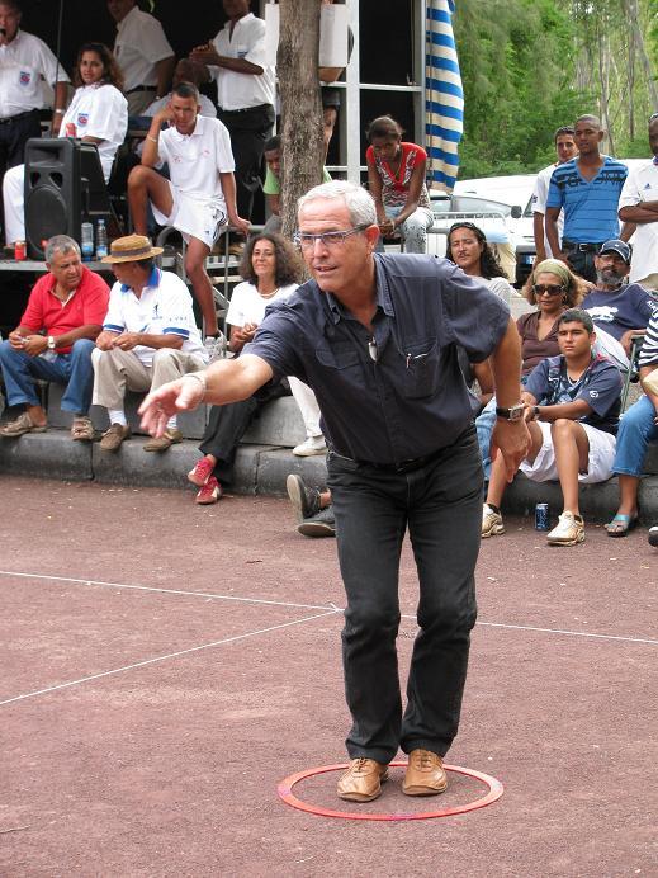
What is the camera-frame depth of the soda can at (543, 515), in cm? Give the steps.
Opposite edges: (542, 502), (542, 531)
Real span parallel to the image plane ≈ 15.8 cm
Apparent span = 531 - 502 = 29 px
Focal length ≈ 1620 px
Distance from the camera = focal length * real span / apparent span = 1620 * 15.8 / 29 = 882.6 cm
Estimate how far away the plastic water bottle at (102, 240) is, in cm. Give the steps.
Opposite edges: (102, 219), (101, 261)
Real span parallel to the image plane ≈ 31.9 cm
Apparent span = sqrt((102 - 101)^2 + (261 - 219)^2) = 42 px
Distance from the camera = focal length * real span / apparent span = 1620 * 31.9 / 42 = 1230.4 cm
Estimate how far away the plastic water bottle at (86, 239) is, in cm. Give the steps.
Opposite edges: (87, 221), (87, 261)
Real span parallel to the image plane ≈ 29.4 cm
Apparent span = 261 - 221 = 40 px
Distance from the camera = focal length * real span / apparent span = 1620 * 29.4 / 40 = 1190.7 cm
